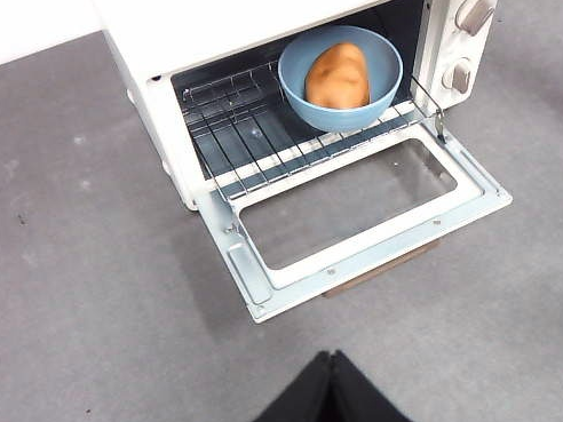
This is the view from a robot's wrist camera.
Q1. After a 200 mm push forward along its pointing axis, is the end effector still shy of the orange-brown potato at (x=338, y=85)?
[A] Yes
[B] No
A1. [A] Yes

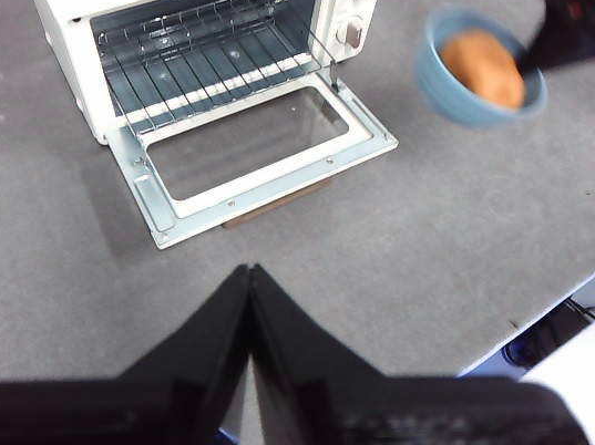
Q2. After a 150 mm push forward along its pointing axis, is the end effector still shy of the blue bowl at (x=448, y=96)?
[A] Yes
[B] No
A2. [A] Yes

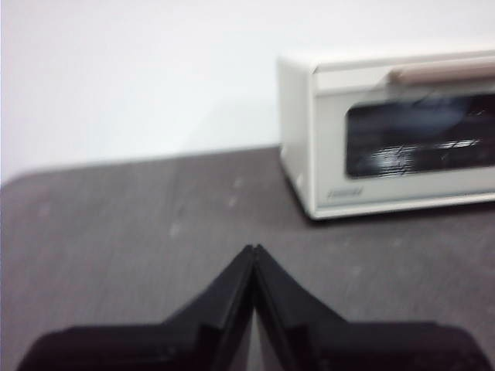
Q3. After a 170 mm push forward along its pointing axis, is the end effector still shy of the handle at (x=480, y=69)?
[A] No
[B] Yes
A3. [B] Yes

